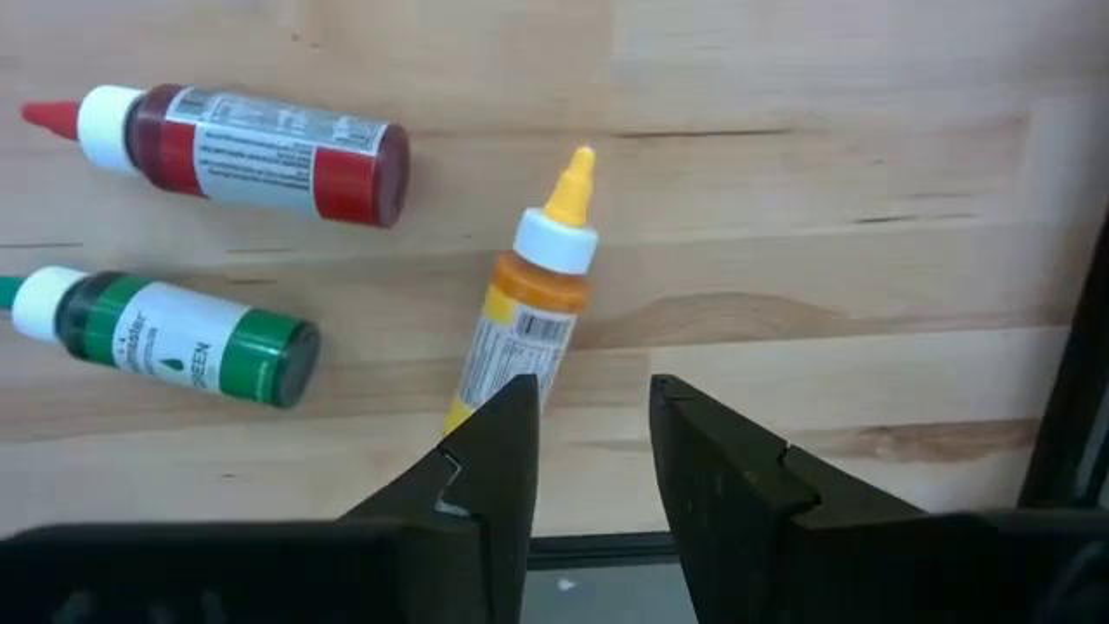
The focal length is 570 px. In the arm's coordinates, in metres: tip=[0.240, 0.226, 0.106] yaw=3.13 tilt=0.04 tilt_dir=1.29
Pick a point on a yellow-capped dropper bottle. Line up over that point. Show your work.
Yellow-capped dropper bottle: at (525, 312)
Spot straight below the gripper: (586, 263)
Offset right in the image ≈ -0.020 m
Offset up in the image ≈ -0.015 m
Image right, in the arm's axes = (cos(yaw), sin(yaw)) = (cos(3.13), sin(3.13)) = (-1.000, 0.012)
Image up, in the arm's axes = (-sin(yaw), cos(yaw)) = (-0.012, -1.000)
Move = offset right * image right + offset up * image up = -0.020 * (-1.000, 0.012) + (-0.015) * (-0.012, -1.000) = (0.020, 0.015) m
New position = tip + move = (0.240, 0.226) + (0.020, 0.015) = (0.260, 0.241) m
Length of the move = sqrt(0.020^2 + 0.015^2) = 0.025 m
Lined up already (within 0.02 m)? 0.025 >= 0.02, so no
